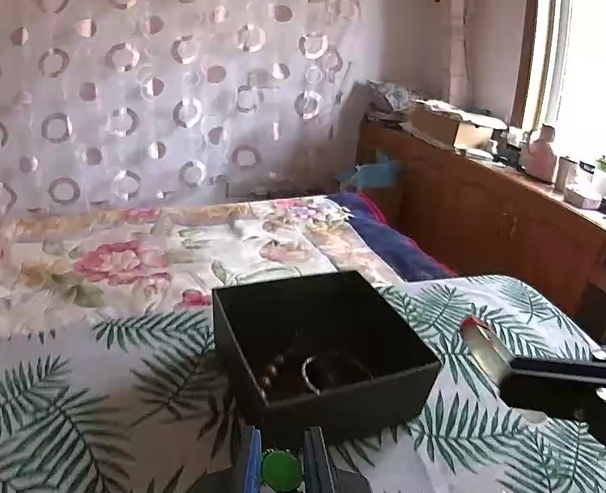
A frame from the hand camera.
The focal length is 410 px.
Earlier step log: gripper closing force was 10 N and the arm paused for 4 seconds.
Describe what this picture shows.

A gripper is near an open container with bracelet-like items inside, set on a patterned cloth in a room with a bed and a cabinet by a window.

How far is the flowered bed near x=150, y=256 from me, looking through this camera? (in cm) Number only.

108

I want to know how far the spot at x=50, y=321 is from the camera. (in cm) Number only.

76

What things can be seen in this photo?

Black box, bracelet-like items, leaf-print cloth, floral bedding, wooden cabinet, cardboard box, pink bottle, window, gripper

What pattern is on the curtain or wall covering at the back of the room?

It has a pattern of rings and round dots.

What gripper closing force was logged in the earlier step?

10 N

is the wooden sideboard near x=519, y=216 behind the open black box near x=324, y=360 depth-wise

Yep

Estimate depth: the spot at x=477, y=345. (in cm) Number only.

18

